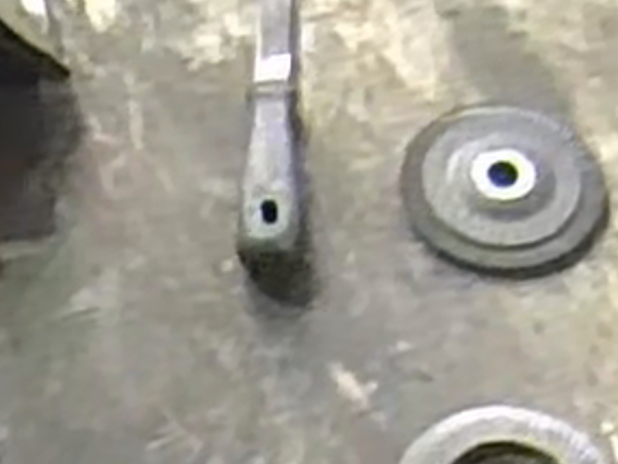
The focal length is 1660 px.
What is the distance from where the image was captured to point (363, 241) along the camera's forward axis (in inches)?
32.14

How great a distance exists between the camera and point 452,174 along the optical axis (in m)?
0.830

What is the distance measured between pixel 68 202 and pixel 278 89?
0.122m

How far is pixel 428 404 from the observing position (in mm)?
760

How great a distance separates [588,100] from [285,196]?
180mm

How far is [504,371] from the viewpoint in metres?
0.771

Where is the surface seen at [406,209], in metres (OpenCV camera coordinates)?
(0.048, -0.011, 0.826)

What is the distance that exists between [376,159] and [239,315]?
0.118m

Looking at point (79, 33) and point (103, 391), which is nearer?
point (103, 391)

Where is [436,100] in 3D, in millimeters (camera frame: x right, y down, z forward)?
(66, -68, 872)

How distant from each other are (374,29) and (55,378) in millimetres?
268

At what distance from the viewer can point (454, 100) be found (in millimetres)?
873

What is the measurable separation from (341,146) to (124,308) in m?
0.147

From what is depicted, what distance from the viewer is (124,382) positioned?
2.511 feet

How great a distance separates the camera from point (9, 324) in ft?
2.562

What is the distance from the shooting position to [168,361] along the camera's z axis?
0.773 m

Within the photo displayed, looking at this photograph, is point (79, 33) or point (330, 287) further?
point (79, 33)

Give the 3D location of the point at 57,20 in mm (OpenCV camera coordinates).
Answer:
(-135, -114, 890)

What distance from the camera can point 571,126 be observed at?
86.3cm

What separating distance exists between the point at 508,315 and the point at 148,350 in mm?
172
